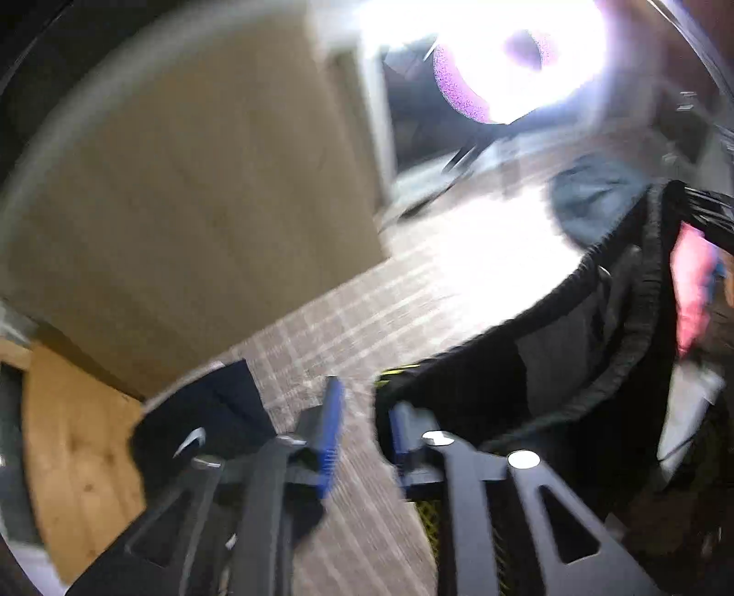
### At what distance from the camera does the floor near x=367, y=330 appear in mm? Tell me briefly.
Depth: 399mm.

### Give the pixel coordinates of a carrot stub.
I don't see a carrot stub.

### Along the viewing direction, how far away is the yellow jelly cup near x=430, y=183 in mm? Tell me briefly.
I can't spot any yellow jelly cup.

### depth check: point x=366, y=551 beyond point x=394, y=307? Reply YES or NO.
NO.

